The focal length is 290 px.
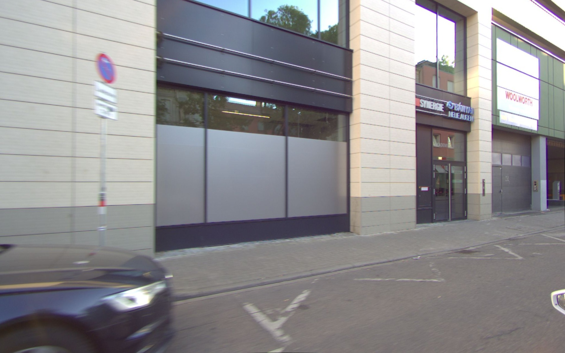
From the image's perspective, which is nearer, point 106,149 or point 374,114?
point 106,149

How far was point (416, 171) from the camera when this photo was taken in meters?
10.8

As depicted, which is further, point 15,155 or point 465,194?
point 465,194

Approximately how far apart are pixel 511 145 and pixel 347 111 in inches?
459

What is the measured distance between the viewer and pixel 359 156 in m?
8.62

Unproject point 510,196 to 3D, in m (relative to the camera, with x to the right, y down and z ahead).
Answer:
(11.81, 0.93, 15.17)

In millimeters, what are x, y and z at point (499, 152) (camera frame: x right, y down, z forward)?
(10939, -1286, 14729)

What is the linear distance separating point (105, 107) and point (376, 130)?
23.8 ft

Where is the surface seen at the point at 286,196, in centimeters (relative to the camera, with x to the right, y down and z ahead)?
(5, 47, 787)

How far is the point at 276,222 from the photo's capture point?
7606mm

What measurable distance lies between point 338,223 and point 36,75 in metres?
7.56

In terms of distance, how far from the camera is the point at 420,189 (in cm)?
1083

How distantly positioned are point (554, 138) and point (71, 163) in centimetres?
2452

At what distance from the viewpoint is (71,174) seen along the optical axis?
514cm

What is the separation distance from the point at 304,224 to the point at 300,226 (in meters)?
0.22

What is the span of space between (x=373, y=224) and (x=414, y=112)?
174 inches

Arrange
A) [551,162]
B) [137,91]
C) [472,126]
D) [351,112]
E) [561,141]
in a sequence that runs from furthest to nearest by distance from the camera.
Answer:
[551,162], [561,141], [472,126], [351,112], [137,91]

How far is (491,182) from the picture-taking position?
1410 cm

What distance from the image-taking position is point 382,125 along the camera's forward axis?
9.13 metres

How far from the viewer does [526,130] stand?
1566 centimetres

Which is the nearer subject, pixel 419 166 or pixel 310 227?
pixel 310 227

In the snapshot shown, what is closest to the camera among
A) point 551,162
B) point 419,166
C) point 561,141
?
point 419,166

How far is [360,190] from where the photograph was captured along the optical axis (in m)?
8.67
